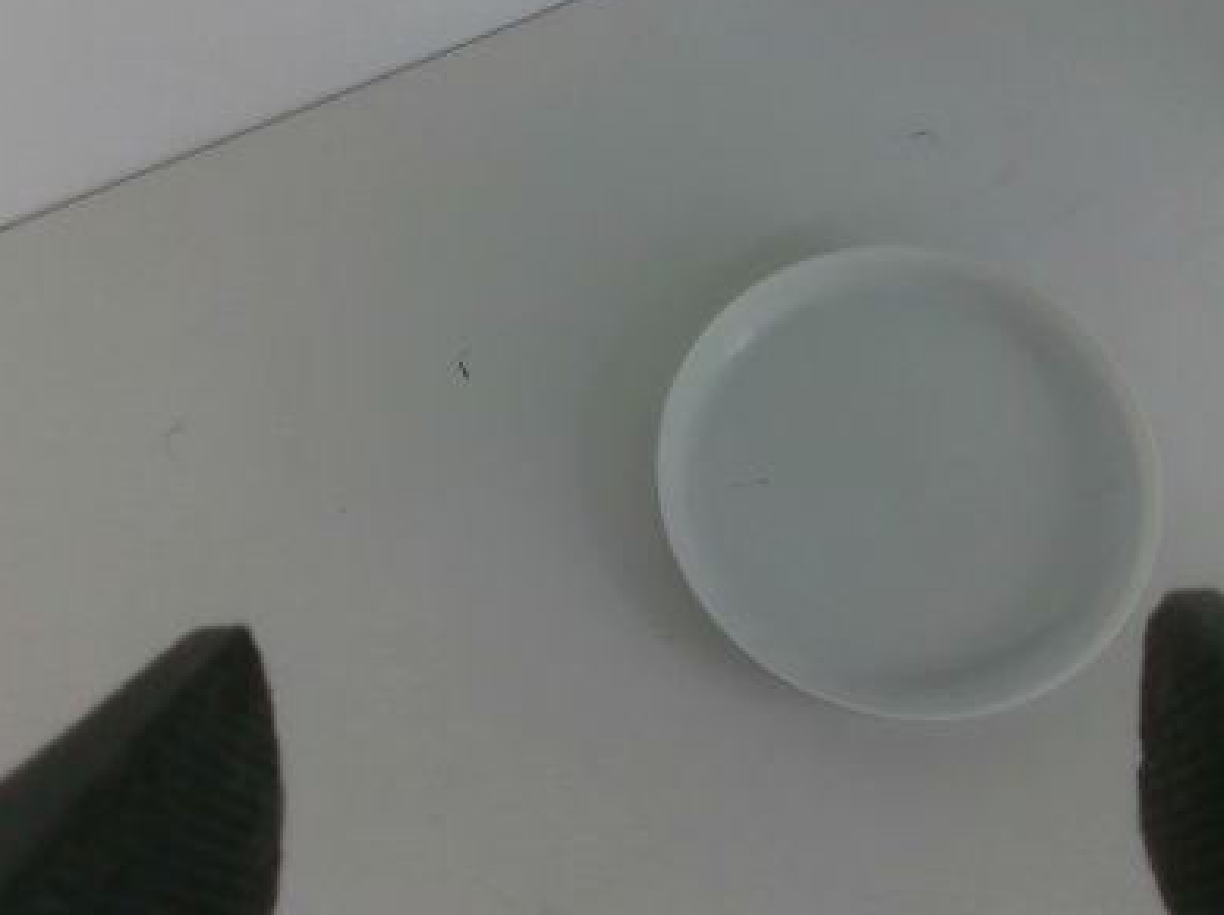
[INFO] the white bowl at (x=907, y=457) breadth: 191mm
